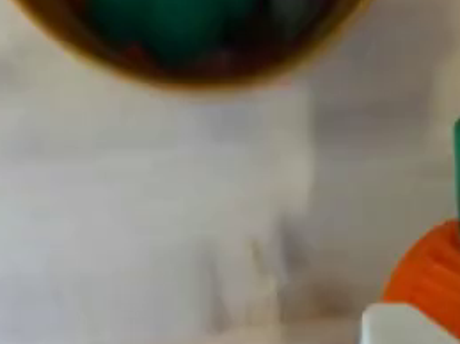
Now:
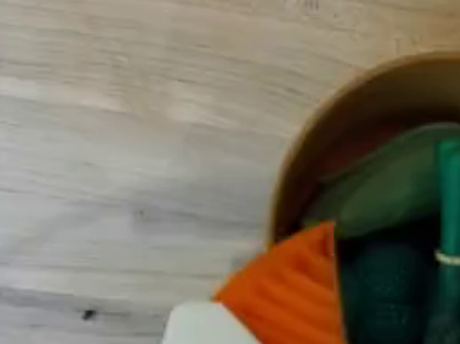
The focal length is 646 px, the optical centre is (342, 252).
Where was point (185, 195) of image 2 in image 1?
out of view
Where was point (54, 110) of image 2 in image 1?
out of view
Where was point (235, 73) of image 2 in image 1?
out of view
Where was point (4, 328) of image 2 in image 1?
out of view
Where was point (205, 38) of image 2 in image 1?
out of view
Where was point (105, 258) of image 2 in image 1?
out of view
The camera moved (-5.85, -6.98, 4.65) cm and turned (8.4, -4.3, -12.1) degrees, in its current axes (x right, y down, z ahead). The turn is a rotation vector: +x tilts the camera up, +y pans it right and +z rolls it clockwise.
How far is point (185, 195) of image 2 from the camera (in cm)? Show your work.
Match in image 1: out of view, so can't triangulate
Depth by eye ≈ 32.7 cm
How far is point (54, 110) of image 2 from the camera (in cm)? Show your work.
Match in image 1: out of view, so can't triangulate
Depth by eye ≈ 32.6 cm
